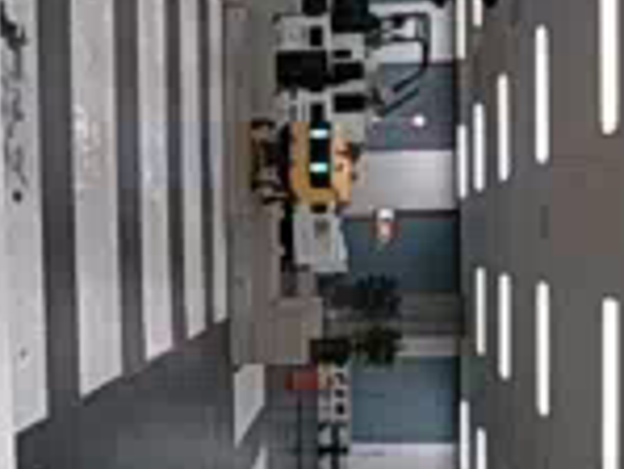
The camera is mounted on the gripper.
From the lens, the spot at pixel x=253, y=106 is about 7.78m away.
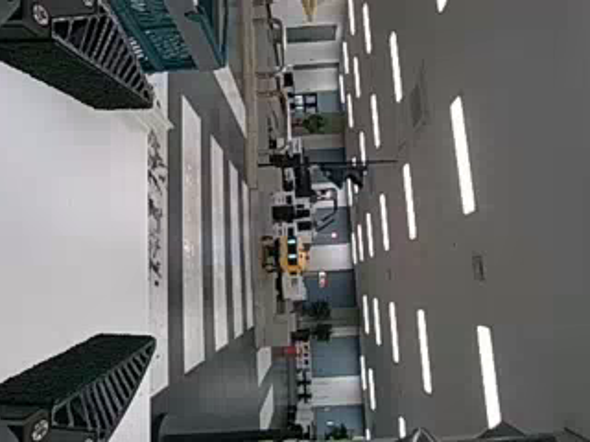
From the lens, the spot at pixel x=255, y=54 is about 7.65m away.
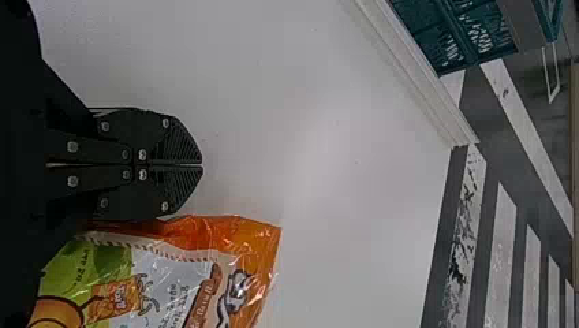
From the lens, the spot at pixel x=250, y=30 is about 0.27m away.
